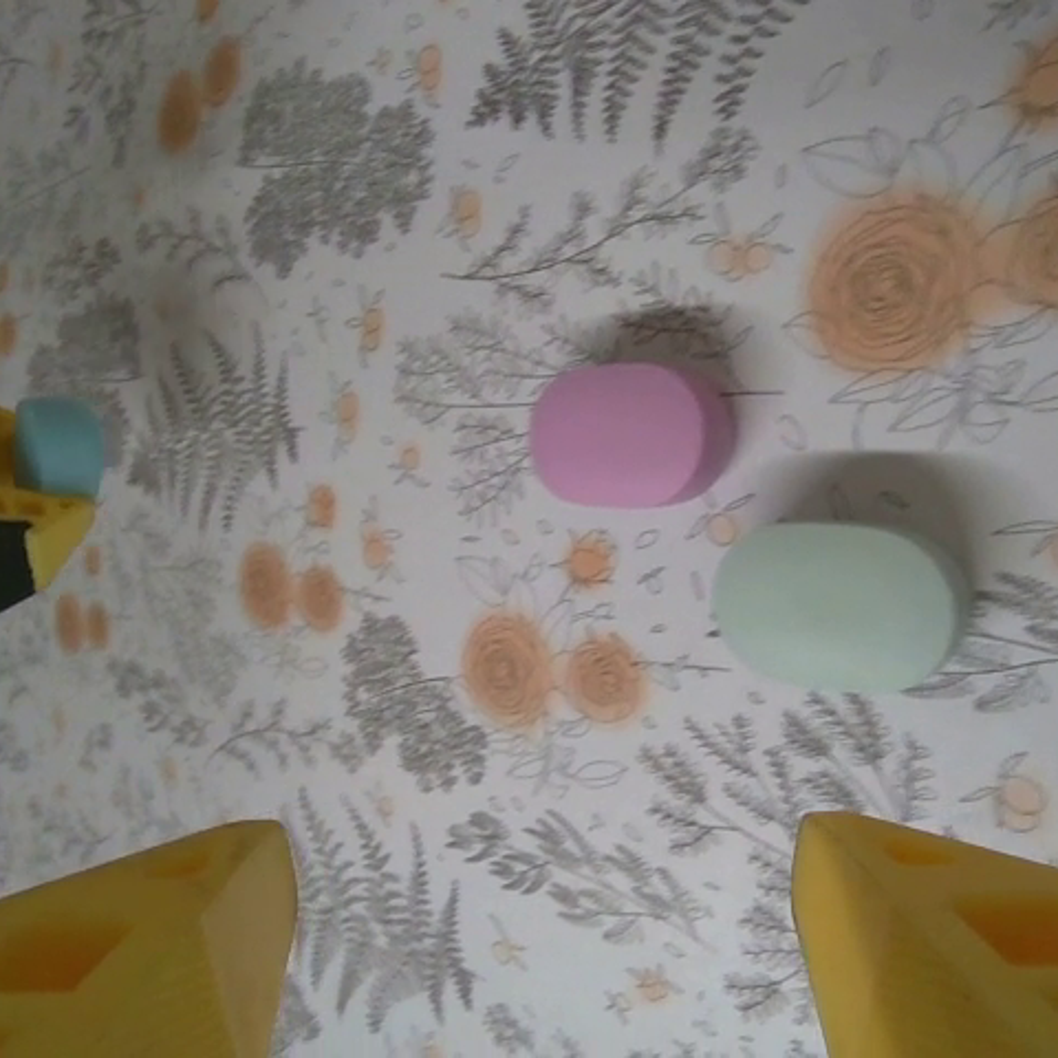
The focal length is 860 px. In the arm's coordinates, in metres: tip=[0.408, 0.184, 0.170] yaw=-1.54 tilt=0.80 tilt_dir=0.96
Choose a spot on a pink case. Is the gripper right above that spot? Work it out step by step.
Pink case: pixel (627, 435)
Where the gripper would land: (906, 680)
Error right in the image ~ -0.071 m
Error up in the image ~ 0.061 m
Image right, in the arm's axes = (cos(yaw), sin(yaw)) = (cos(-1.54), sin(-1.54)) = (0.031, -1.000)
Image up, in the arm's axes = (-sin(yaw), cos(yaw)) = (1.000, 0.031)
Move = error right * image right + error up * image up = -0.071 * (0.031, -1.000) + 0.061 * (1.000, 0.031) = (0.059, 0.073) m
Target = tip + move = (0.408, 0.184) + (0.059, 0.073) = (0.467, 0.257) m
Distance to move = sqrt(0.059**2 + 0.073**2) = 0.094 m
Lined up (within 0.02 m)? 0.094 >= 0.02, so no
